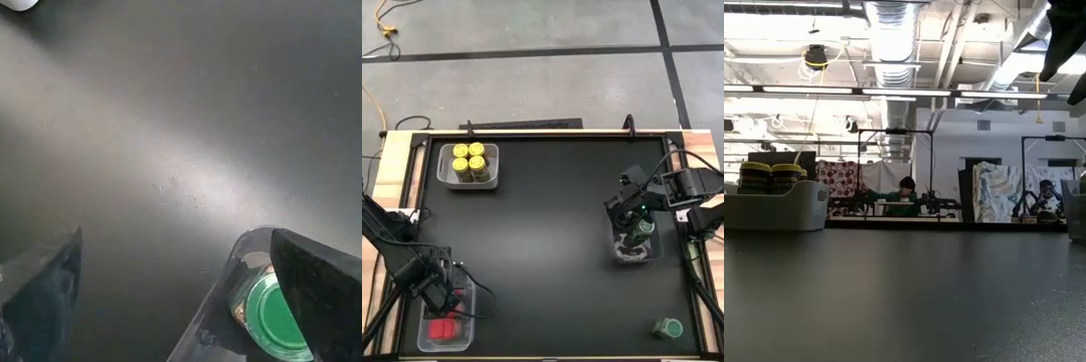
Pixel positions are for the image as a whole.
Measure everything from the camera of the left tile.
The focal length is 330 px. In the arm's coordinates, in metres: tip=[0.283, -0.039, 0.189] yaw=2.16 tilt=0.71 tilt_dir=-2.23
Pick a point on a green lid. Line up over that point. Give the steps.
Green lid: at (276, 313)
Spot straight below the gripper: (219, 270)
Error right in the image ≈ 0.034 m
Error up in the image ≈ -0.028 m
Image right, in the arm's axes = (cos(yaw), sin(yaw)) = (cos(2.16), sin(2.16)) = (-0.556, 0.831)
Image up, in the arm's axes = (-sin(yaw), cos(yaw)) = (-0.831, -0.556)
Move = error right × image right + error up × image up = 0.034 × (-0.556, 0.831) + (-0.028) × (-0.831, -0.556) = (0.004, 0.044) m
Goal = tip + move = (0.283, -0.039) + (0.004, 0.044) = (0.287, 0.005) m
Distance to move = √(0.004² + 0.044²) = 0.044 m
Lined up to begin with (within 0.02 m)? 0.044 ≥ 0.02, so no
